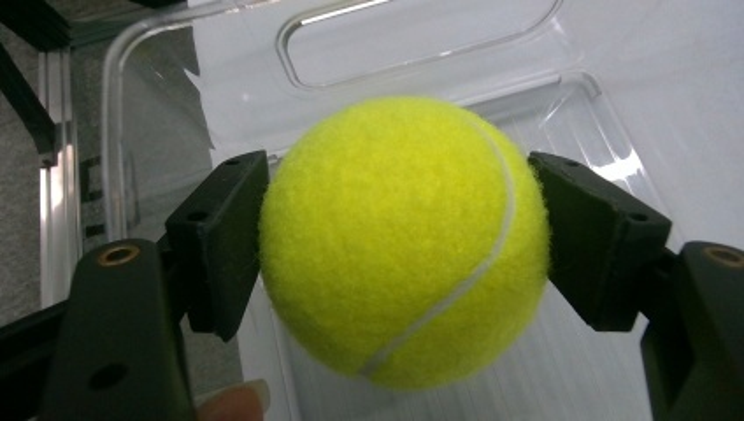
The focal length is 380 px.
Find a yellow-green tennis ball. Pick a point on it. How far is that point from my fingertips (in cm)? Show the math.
Where the fingertips would meet: at (388, 194), depth ≈ 10.8 cm
Yellow-green tennis ball: at (400, 306), depth ≈ 7.7 cm
Ahead = object depth − fingertip depth = 7.7 − 10.8 = -3.1 cm
Right of the fingertips ≈ 0.1 cm
Down from the fingertips ≈ 2.4 cm
Total distance = √(ahead² + right² + down²) = √((-3.1)² + 0.1² + 2.4²) = 3.9 cm
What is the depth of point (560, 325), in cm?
13.6
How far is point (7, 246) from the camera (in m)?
0.888
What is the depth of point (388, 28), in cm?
17.5
